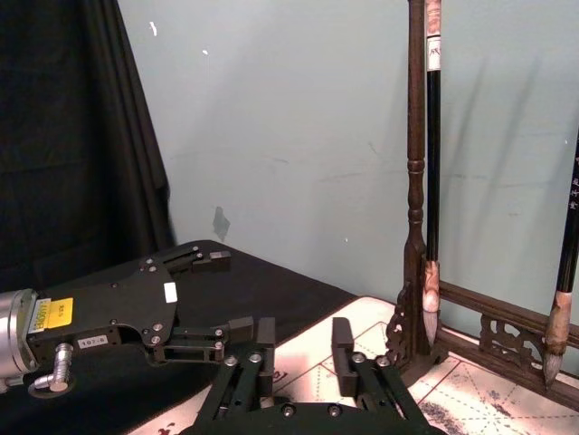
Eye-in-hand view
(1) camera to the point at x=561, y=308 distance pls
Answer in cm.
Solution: 21.0
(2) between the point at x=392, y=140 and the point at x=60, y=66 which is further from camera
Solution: point at x=60, y=66
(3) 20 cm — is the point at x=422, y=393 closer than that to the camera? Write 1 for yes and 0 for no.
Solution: 0
